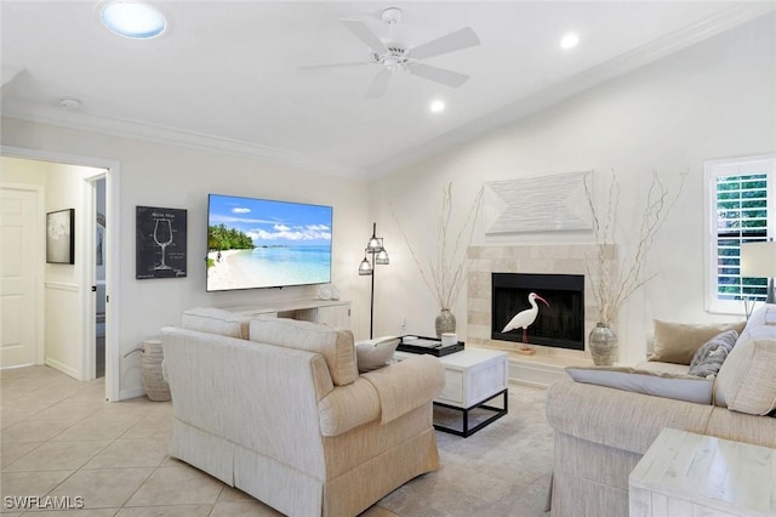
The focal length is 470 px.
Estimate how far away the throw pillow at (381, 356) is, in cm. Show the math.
Edge pixels: (355, 350), (400, 341)
True size ≈ 24.3 cm
Size in the image = √((400 - 355)² + (350 - 341)²) = 46 px
Depth = focal length · true size / size in the image = 470 · 24.3 / 46 = 248.3 cm
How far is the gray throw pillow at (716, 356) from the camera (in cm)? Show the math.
Edge pixels: (728, 330), (699, 377)
True size ≈ 32.1 cm
Size in the image = √((728 - 699)² + (377 - 330)²) = 55 px
Depth = focal length · true size / size in the image = 470 · 32.1 / 55 = 274.3 cm
